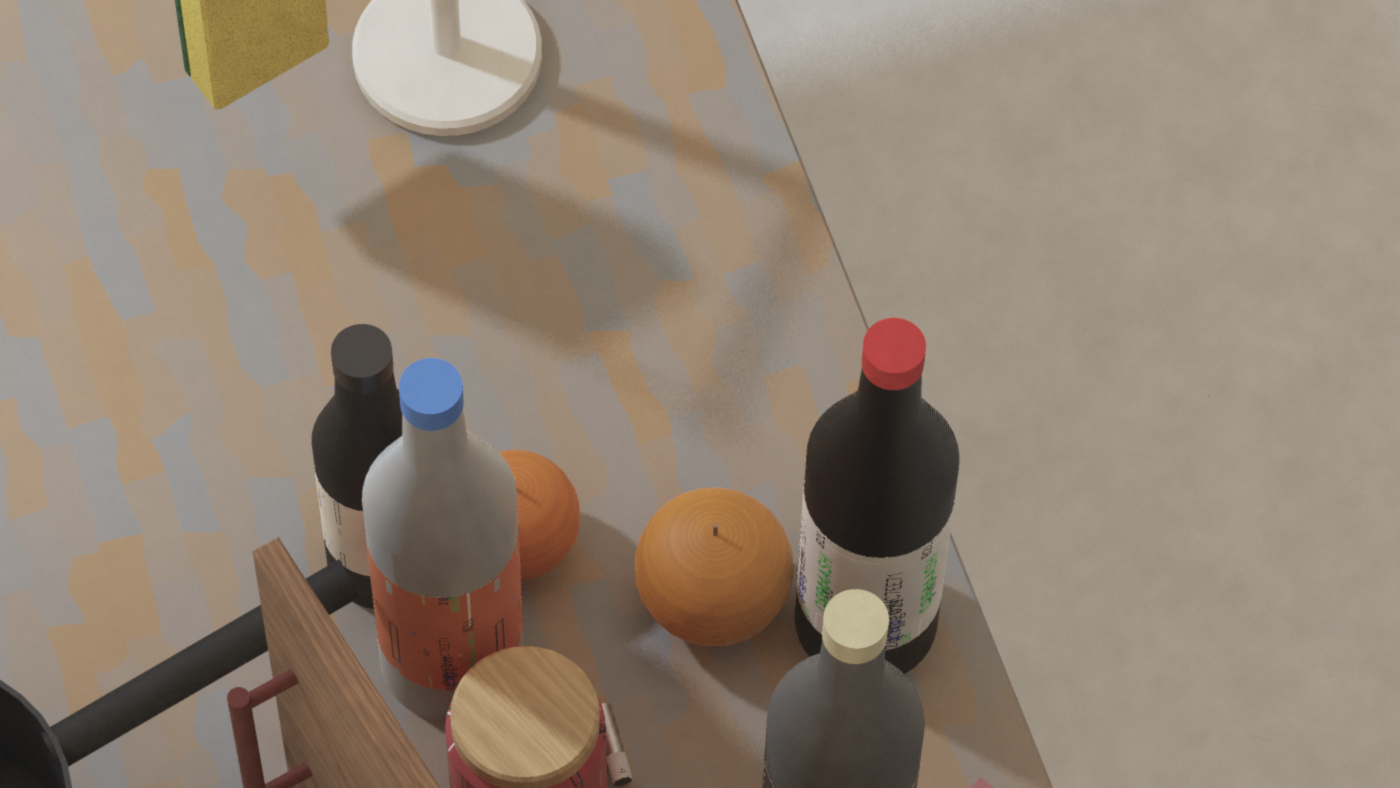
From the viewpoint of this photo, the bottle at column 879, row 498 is 7.5 feet away.
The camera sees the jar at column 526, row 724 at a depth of 7.7 feet.
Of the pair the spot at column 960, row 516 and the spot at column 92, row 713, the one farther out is the spot at column 960, row 516.
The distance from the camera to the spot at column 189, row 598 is 8.1 feet.
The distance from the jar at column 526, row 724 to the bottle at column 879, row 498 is 0.7 feet.
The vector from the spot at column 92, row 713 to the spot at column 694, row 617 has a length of 1.0 feet.
